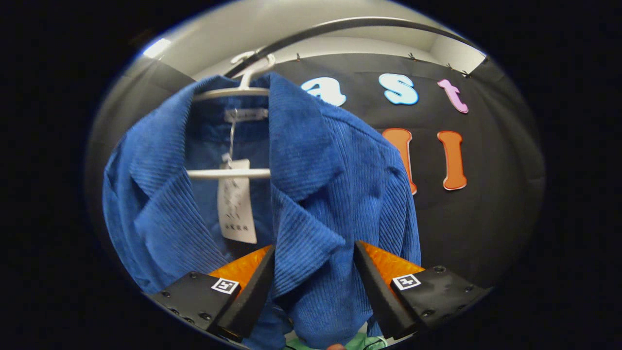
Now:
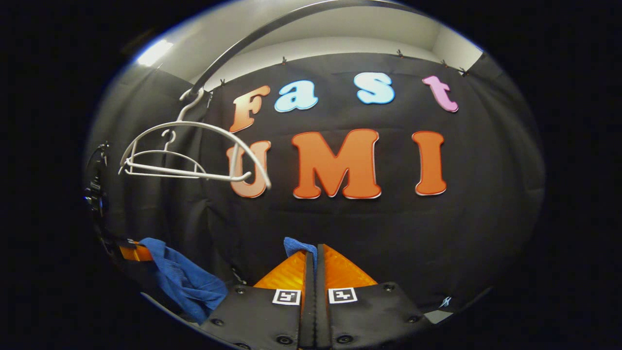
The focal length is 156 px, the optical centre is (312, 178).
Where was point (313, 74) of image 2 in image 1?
[335, 72]
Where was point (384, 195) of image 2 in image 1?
[419, 191]
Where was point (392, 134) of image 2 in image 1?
[422, 134]
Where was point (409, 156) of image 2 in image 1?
[436, 154]
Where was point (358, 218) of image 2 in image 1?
hidden
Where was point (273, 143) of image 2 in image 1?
hidden
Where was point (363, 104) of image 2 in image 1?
[391, 104]
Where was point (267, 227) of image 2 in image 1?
hidden
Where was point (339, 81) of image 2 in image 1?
[364, 81]
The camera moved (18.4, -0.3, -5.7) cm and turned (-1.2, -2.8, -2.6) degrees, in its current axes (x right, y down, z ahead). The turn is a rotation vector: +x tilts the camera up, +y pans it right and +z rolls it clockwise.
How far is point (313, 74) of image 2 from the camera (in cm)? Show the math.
Same point in image 1: (335, 72)
Lens distortion: too large to triangulate
Depth by eye ≈ 69.2 cm
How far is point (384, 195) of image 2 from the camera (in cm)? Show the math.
Same point in image 1: (419, 191)
Lens distortion: too large to triangulate
Depth by eye ≈ 58.0 cm
